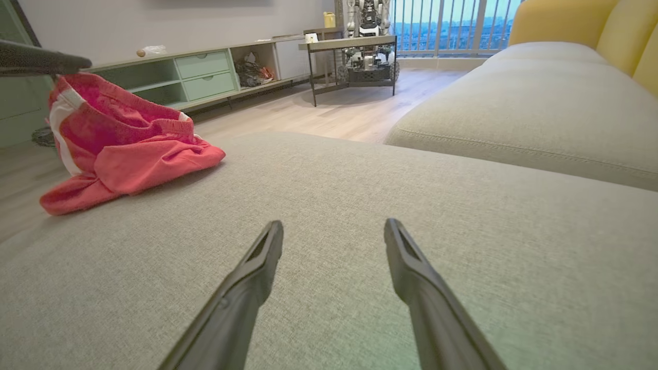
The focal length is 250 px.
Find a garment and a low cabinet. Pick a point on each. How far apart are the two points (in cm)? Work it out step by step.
Garment: at (124, 149), depth ≈ 29.5 cm
Low cabinet: at (205, 77), depth ≈ 193.8 cm
Offset in the image plane ≈ 117.3 cm
Depth offset = 193.8 − 29.5 = 164.3 cm
Distance = √(offset in the image plane² + depth offset²) = √(117.3² + 164.3²) = 201.9 cm
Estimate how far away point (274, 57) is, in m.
2.372
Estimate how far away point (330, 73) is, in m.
3.090
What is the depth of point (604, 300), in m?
0.133
